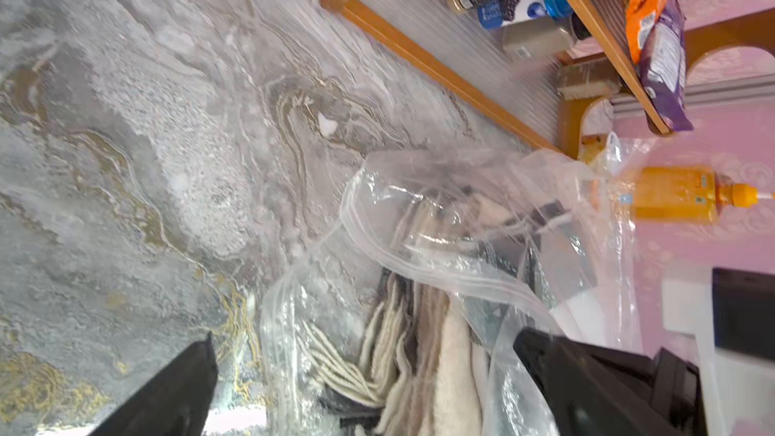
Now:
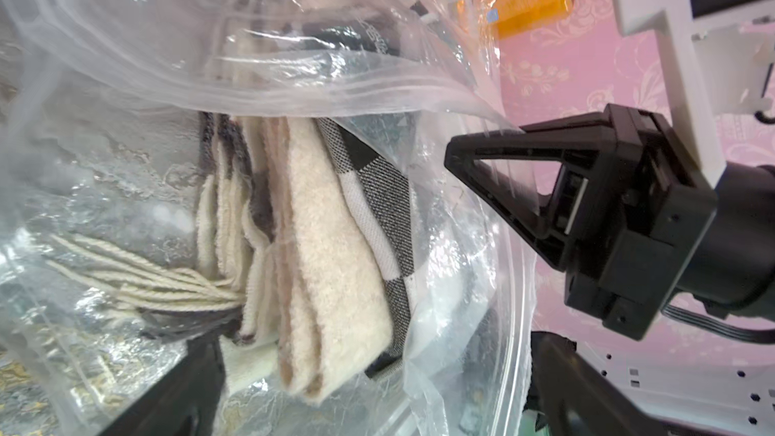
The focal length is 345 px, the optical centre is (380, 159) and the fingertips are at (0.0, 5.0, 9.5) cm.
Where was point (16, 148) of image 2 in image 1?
[304, 265]
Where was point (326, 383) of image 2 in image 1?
out of view
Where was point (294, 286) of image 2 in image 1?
[425, 418]
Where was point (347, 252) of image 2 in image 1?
[465, 405]
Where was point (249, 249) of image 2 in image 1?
[396, 369]
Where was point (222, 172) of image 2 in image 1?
[391, 304]
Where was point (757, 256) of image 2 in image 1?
out of view
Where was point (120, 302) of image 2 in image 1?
[318, 376]
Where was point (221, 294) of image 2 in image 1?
[369, 394]
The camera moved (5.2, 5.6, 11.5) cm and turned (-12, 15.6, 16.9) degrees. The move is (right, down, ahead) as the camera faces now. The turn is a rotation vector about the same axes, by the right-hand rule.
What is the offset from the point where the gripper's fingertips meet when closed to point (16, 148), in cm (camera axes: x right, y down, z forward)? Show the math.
Match in image 1: (304, 265)
Lens distortion: small
Corrected for the turn = (304, 265) rotated by (12, -15.6, -16.9) degrees = (231, 228)
Disparity in x = 231 − 16 = 215 px
Pixels from centre = 231 − 380 = -149 px
Depth = (focal length × move right − pixels from centre × move ahead) ÷ disparity = (345 × 5.2 − (-149) × 11.5) ÷ 215 = (1794 − (-1713.5)) ÷ 215 = 3507.5 ÷ 215 = 16.3 cm
Right of the camera = (x − centre x) × depth ÷ focal length = (16 − 380) × 16.3 ÷ 345 = -17.2 cm
Down from the camera = (y − centre y) × depth ÷ focal length = (148 − 159) × 16.3 ÷ 345 = -0.5 cm
Offset = (right, down, depth) − fingertips = (-17.2, -0.5, 16.3) − (0.0, 5.0, 9.5) = (-17.2, -5.5, 6.8) cm
Would the fingertips close on that exact spot? no
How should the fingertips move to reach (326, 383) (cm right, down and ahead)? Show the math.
Match in image 1: out of view, so can't triangulate
Estimated depth ≈ 20.1 cm
Right of the camera ≈ -3.2 cm
Down from the camera ≈ 12.2 cm
Offset = (right, down, depth) − fingertips = (-3.2, 12.2, 20.1) − (0.0, 5.0, 9.5) = (-3.2, 7.2, 10.6) cm
Would the fingertips close on that exact spot? no
